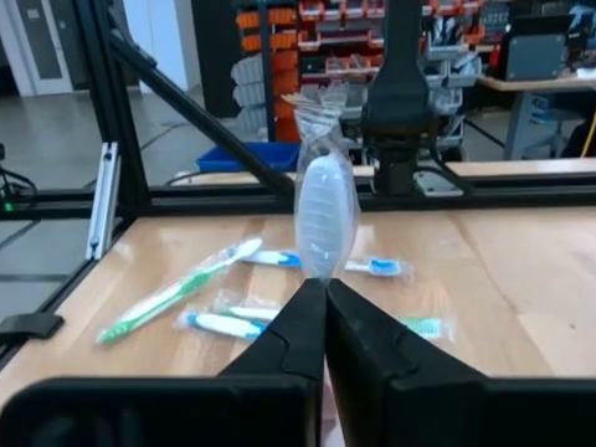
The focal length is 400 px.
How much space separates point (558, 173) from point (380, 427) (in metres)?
0.630

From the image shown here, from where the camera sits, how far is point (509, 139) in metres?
2.351

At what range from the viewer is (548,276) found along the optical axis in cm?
39.0

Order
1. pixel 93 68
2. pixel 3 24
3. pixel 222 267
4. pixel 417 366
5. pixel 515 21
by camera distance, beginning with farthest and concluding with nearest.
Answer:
pixel 3 24 > pixel 515 21 > pixel 93 68 > pixel 222 267 > pixel 417 366

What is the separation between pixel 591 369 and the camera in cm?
28.8

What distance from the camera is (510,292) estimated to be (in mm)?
371

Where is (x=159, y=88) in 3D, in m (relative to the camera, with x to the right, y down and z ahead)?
(-0.167, -0.162, 0.475)

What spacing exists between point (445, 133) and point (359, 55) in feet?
1.917

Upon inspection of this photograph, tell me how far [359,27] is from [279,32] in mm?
526

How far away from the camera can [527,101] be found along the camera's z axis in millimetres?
2158

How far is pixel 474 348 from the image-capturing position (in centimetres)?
31.1

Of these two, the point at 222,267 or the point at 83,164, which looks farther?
the point at 83,164

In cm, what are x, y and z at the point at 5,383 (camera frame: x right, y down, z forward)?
(-22.4, 12.2, 29.4)

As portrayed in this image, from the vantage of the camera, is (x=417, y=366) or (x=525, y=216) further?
(x=525, y=216)

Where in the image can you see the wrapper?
(317,272)

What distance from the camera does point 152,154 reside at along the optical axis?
3441mm

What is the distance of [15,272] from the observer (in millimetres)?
1983

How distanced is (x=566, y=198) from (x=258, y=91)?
7.268ft
